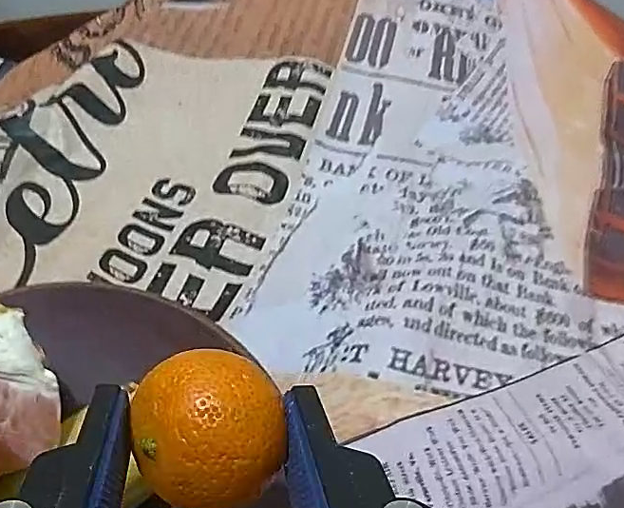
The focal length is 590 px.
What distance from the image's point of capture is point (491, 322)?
0.232 m

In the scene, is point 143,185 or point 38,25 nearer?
point 143,185

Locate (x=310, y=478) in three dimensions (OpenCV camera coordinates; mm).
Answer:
(1, 35, 89)

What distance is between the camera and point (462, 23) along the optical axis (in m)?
0.409

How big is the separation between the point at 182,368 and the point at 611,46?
44.2cm

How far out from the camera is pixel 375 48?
390 mm

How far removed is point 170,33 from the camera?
0.405 meters

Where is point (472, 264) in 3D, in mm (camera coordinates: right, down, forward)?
(71, 5, 253)

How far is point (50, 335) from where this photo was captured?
8.33 inches

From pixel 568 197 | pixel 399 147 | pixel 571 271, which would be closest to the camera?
pixel 571 271

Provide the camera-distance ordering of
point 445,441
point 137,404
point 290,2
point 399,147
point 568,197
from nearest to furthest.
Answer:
point 137,404 < point 445,441 < point 568,197 < point 399,147 < point 290,2

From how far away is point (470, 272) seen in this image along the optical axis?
250mm

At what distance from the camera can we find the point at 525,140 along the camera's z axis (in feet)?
1.085

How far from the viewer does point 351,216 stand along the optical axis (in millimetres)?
297

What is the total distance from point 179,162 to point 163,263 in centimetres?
7.6

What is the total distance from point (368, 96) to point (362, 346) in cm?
19.4

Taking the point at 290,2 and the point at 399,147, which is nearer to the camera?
the point at 399,147

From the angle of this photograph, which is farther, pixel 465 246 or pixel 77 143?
pixel 77 143

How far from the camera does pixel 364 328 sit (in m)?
0.231

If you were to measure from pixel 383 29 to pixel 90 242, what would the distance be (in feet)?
0.842

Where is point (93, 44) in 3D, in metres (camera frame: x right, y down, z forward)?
(-0.193, -0.194, 0.488)

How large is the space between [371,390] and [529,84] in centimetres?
27.2

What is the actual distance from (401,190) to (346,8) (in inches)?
7.06
